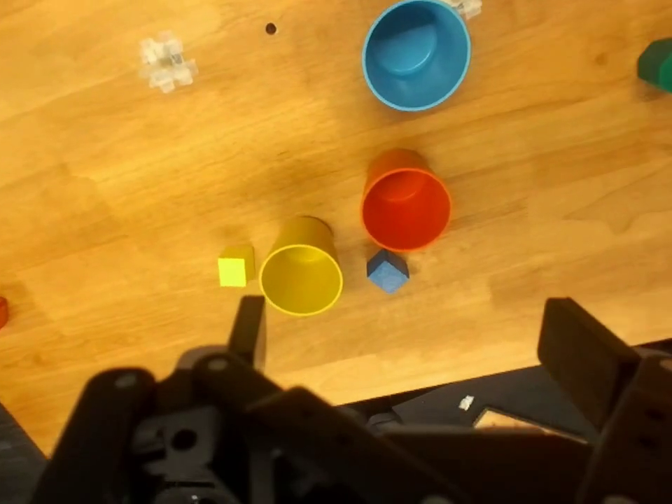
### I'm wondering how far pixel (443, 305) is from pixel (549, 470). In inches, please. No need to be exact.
~20 inches.

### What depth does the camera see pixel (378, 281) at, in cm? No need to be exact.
~53 centimeters.

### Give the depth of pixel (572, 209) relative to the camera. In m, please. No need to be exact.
~0.53 meters.

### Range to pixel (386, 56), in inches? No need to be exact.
~18 inches.

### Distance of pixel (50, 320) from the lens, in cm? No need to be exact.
~60 centimeters.

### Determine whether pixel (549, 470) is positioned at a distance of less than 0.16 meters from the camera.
Yes.

